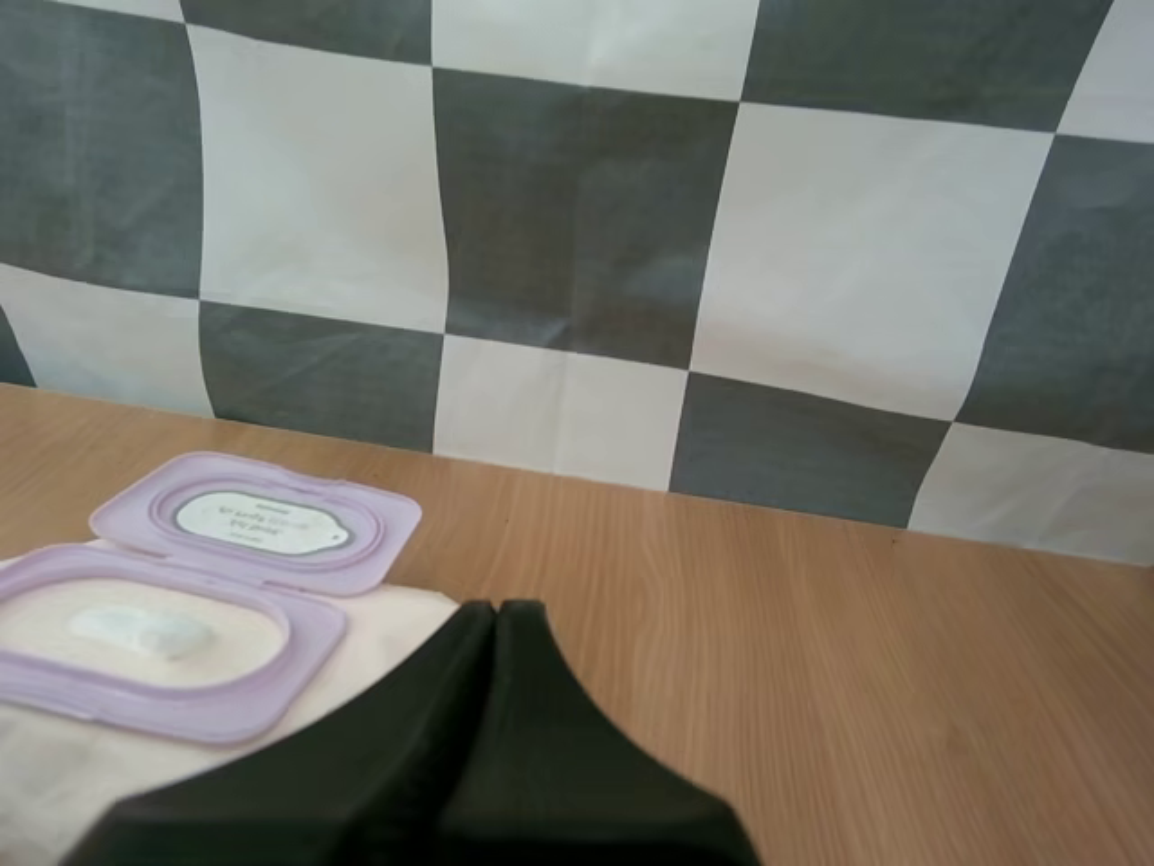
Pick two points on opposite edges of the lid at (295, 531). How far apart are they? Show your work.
Physical size ~ 10.7 cm
Edges: (122, 492), (395, 555)
Size in the image = sqrt((395 - 122)**2 + (555 - 492)**2) = 280 px
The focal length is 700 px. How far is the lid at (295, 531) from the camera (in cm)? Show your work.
Depth = focal length * physical size / size in the image = 700 * 10.7 / 280 = 26.7 cm
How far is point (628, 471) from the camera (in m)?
0.451
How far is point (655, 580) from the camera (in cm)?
37.0
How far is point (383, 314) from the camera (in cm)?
43.4
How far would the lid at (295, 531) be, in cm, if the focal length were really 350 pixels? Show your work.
Depth = focal length * physical size / size in the image = 350 * 10.7 / 280 = 13.4 cm
